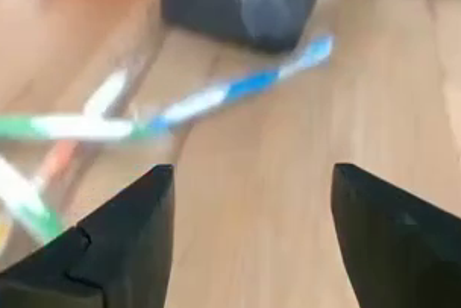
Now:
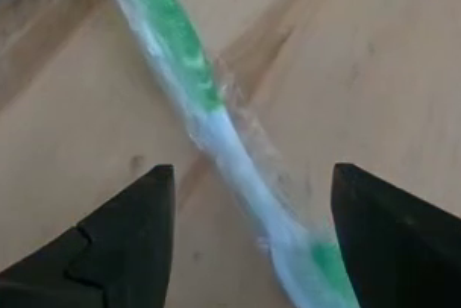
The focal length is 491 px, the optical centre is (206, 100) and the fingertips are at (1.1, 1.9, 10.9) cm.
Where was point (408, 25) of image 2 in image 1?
[214, 209]
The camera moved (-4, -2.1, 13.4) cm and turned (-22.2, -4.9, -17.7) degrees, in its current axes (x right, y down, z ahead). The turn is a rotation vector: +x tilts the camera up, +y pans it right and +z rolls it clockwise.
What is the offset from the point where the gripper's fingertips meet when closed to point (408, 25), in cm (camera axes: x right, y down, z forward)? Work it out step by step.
In image 1: (214, 209)
Lens distortion: small
With the camera's turn undone = (214, 209) rotated by (22.2, 4.9, 17.7) degrees = (252, 23)
Parallax in x = 252 - 408 = -156 px
Pixels from centre = 252 - 206 = 46 px
Depth = (focal length · move right - pixels from centre · move ahead) / parallax = (491 · (-4) - 46 · 13.4) / (-156) = (-1964 - 616.4) / (-156) = -2580.4 / (-156) = 16.5 cm
Right of the camera = (x - centre x) · depth / focal length = (408 - 206) · 16.5 / 491 = 6.8 cm
Down from the camera = (y - centre y) · depth / focal length = (25 - 100) · 16.5 / 491 = -2.5 cm
Offset = (right, down, depth) - fingertips = (6.8, -2.5, 16.5) - (1.1, 1.9, 10.9) = (5.7, -4.4, 5.6) cm
Between the fingers? no
